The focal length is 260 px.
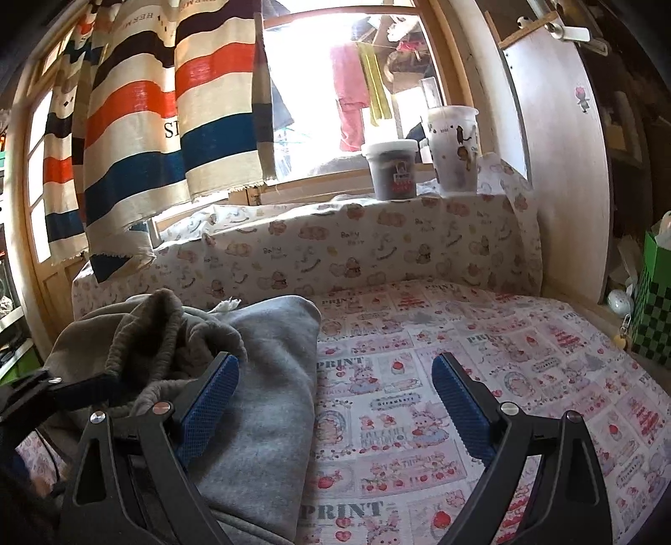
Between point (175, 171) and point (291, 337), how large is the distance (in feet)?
1.319

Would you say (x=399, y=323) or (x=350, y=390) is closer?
(x=350, y=390)

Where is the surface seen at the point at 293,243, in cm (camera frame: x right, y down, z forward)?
(-7.0, -6.5, 42.3)

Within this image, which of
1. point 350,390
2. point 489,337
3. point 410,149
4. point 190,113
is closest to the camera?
point 350,390

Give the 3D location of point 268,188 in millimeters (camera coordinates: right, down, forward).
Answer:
(-153, -214, 546)

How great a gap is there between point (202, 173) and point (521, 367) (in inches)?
19.32

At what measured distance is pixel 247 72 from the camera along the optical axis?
0.280 metres

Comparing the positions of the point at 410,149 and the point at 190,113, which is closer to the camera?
the point at 190,113

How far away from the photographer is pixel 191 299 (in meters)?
0.459

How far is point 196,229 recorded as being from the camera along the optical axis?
477 millimetres

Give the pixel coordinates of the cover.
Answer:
[420, 377]

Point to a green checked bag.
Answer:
(654,310)

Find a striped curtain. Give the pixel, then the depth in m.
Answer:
[168, 105], 0.327 m

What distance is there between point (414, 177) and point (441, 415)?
38.9 centimetres

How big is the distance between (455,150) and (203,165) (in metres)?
0.408

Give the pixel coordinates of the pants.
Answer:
(260,361)

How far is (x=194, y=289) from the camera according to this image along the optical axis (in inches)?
17.82

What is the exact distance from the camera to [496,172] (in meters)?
0.386

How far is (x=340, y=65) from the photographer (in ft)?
2.495

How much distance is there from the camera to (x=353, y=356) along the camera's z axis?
27.8 cm

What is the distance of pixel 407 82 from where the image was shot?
3.500 feet

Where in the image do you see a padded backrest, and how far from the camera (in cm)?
[336, 252], 43.5 cm
